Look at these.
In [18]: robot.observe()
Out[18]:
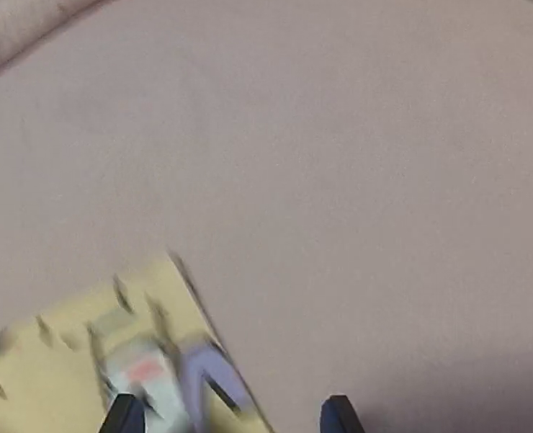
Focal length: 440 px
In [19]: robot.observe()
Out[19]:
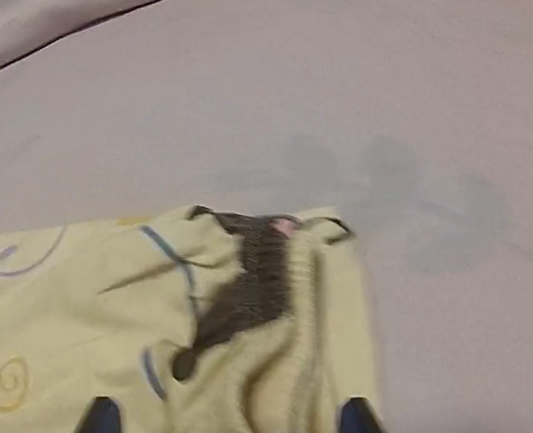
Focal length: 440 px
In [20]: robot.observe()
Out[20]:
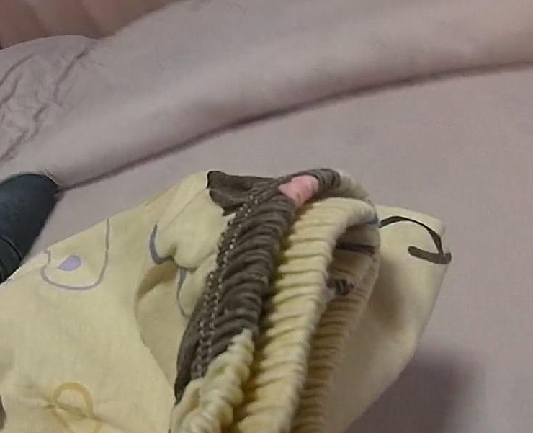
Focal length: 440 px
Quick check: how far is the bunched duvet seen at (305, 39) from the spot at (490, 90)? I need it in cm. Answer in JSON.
{"result_cm": 23.3}
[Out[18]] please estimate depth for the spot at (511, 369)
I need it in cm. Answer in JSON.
{"result_cm": 12.2}
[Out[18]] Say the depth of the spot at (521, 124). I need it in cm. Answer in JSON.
{"result_cm": 18.5}
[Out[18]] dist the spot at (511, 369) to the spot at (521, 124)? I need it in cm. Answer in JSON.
{"result_cm": 12.2}
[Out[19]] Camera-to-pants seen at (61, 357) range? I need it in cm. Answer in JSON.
{"result_cm": 16.7}
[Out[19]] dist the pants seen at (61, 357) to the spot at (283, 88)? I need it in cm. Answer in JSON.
{"result_cm": 22.4}
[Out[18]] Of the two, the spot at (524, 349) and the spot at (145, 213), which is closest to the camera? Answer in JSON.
{"result": "spot at (524, 349)"}
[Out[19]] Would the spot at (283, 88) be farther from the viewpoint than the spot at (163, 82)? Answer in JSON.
{"result": false}
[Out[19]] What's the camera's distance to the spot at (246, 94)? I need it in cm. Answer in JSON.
{"result_cm": 30.6}
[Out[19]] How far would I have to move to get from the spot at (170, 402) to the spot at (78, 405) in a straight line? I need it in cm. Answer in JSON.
{"result_cm": 4.1}
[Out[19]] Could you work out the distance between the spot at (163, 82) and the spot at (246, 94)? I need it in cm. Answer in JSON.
{"result_cm": 9.4}
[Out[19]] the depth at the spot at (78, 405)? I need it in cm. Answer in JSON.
{"result_cm": 15.2}
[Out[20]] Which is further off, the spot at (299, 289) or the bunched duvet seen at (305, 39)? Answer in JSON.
{"result": "bunched duvet seen at (305, 39)"}
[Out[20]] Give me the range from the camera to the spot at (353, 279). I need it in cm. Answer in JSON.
{"result_cm": 10.7}
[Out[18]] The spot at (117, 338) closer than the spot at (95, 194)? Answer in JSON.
{"result": true}
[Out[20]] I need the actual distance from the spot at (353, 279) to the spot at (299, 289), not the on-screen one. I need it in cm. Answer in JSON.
{"result_cm": 2.5}
